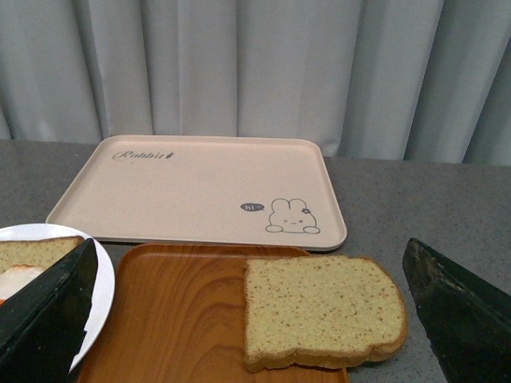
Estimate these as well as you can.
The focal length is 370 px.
Input: Imagine arms parked at each side of the frame. Which arm, right or left, would need to stretch more to reach the wooden tray located at (173, 330)?
Output: right
Input: Which side edge, left or right, would the wooden tray located at (173, 330) leave the frame through if it took the shortest horizontal path out?
Output: left
